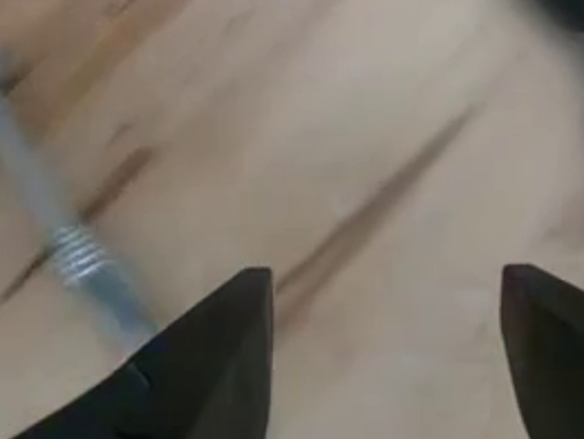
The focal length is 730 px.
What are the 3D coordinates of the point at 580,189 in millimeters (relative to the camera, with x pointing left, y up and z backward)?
(-61, 6, -151)

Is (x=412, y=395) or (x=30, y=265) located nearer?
(x=30, y=265)

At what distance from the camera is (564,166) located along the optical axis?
148 millimetres

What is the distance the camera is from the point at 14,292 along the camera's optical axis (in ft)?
0.391

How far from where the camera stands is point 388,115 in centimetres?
13.3

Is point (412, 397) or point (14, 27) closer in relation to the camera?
point (14, 27)

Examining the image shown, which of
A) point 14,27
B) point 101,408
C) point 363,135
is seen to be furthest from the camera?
point 363,135

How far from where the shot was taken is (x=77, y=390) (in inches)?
4.95

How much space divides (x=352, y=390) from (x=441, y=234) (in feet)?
0.115

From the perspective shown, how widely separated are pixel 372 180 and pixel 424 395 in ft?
0.151

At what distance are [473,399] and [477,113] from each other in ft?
0.195

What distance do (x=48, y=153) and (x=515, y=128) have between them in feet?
0.289

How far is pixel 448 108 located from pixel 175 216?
5.5 centimetres

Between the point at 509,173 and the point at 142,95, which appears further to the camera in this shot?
the point at 509,173

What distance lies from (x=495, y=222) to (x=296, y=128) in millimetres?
47

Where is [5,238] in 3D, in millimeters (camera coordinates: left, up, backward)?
(46, -3, -117)

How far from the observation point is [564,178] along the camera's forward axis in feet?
0.488

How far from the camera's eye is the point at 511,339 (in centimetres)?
10.2

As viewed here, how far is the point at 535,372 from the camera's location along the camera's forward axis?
0.093 m

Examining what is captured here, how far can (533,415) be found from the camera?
0.095 m

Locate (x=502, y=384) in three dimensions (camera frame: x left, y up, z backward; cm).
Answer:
(-4.4, -3.4, -15.4)

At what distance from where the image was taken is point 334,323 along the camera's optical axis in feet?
0.454

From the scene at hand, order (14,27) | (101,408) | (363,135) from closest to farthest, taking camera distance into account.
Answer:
1. (101,408)
2. (14,27)
3. (363,135)
